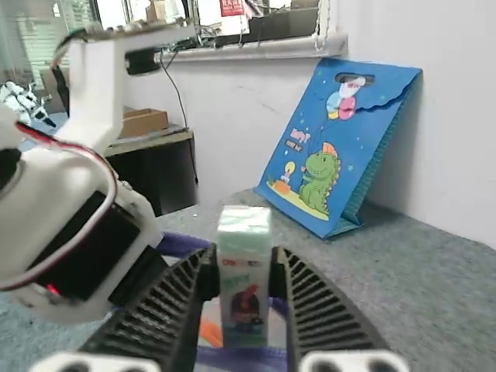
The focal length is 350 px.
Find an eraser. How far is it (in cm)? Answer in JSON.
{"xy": [244, 272], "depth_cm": 11.7}
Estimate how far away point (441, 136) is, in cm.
47.0
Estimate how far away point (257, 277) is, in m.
0.117
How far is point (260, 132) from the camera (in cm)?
82.6
